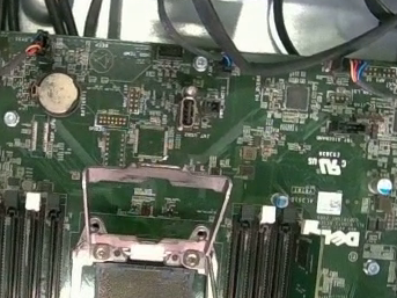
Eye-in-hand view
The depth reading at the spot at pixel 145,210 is 238 millimetres.
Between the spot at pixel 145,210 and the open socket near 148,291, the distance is 43 millimetres.
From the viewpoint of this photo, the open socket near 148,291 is 234 millimetres away.
